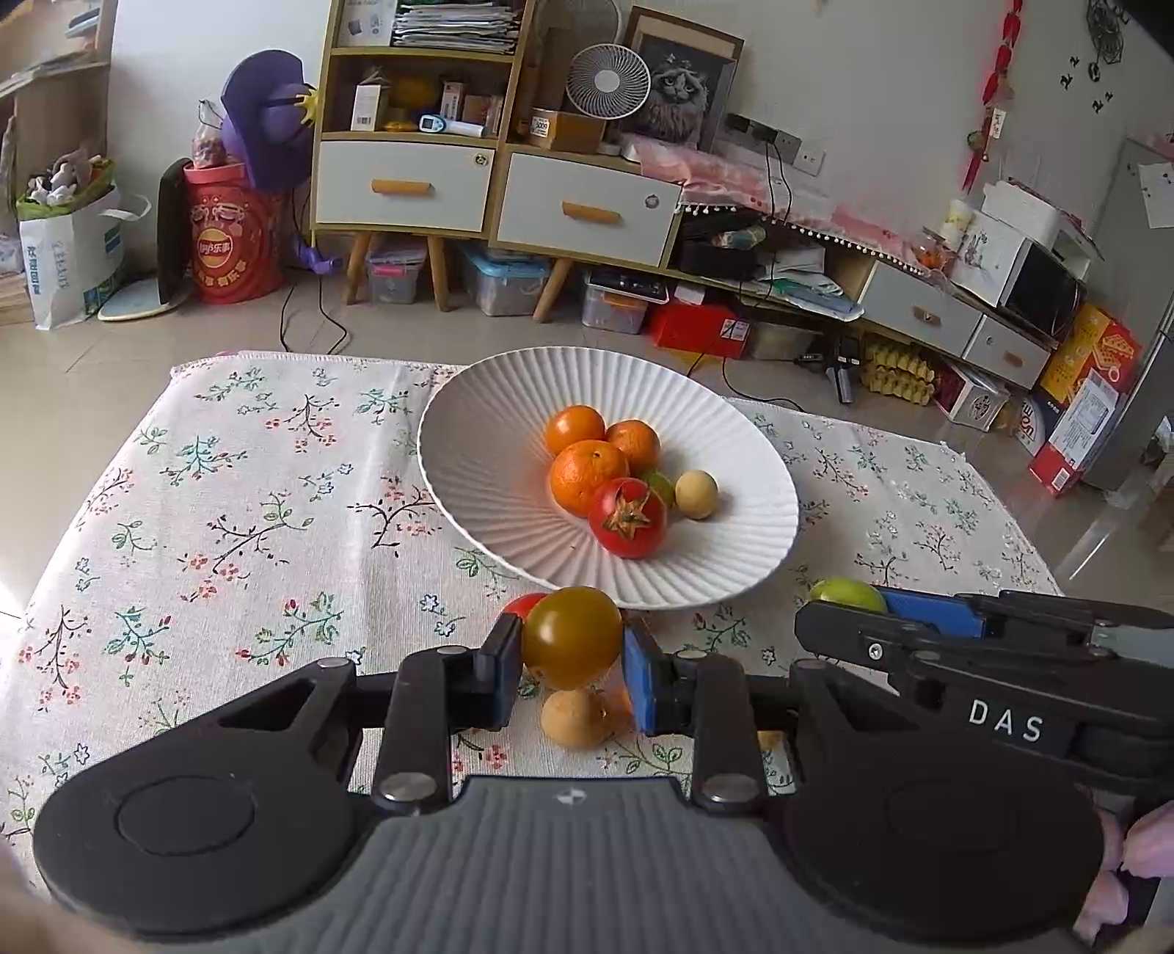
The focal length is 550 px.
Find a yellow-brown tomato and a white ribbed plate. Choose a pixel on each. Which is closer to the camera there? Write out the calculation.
Yellow-brown tomato: pixel (571, 635), depth ~ 14.2 cm
White ribbed plate: pixel (478, 456), depth ~ 29.1 cm
Compare the depths: 14.2 < 29.1
Closer: yellow-brown tomato
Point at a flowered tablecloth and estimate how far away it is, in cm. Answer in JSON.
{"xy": [221, 514], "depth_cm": 25.3}
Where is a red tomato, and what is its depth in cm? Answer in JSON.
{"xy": [628, 518], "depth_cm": 24.4}
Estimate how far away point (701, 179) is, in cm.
98.6
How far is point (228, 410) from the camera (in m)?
0.313
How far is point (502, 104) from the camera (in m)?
0.877
